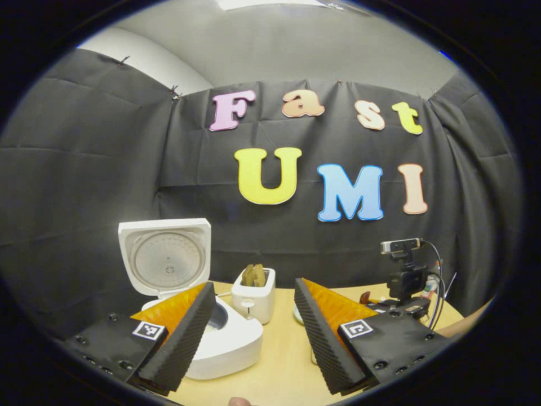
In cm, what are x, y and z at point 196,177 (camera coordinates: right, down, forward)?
(-42.3, -16.7, 96.9)

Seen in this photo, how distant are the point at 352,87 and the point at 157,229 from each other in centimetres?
135.2

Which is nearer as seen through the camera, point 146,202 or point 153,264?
point 153,264

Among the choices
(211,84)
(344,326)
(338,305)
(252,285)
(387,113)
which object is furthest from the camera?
(211,84)

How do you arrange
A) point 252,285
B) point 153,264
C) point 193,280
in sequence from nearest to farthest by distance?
point 153,264 < point 193,280 < point 252,285

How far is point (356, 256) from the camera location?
85.3 centimetres

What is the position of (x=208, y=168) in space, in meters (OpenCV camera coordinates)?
(-0.351, -0.228, 0.970)

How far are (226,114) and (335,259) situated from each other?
1.166m

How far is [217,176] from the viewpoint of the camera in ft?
3.150

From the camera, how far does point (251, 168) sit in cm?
93.8

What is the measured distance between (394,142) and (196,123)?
125.1 centimetres

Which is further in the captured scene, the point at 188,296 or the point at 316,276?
the point at 316,276

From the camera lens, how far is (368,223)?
84.4 centimetres

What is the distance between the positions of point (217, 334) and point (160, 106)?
1.489m

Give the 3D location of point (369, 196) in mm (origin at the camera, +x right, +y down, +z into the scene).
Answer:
(522, -39, 845)

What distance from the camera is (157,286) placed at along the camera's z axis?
15.47 inches

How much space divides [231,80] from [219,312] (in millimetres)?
3233

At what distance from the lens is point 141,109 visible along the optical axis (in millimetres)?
791

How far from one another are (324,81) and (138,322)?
1.380 metres

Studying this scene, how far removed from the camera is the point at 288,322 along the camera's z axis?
1.781ft

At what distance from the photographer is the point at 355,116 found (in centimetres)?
86.3

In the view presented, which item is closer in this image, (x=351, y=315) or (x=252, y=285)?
(x=351, y=315)

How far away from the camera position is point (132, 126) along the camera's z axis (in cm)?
75.3
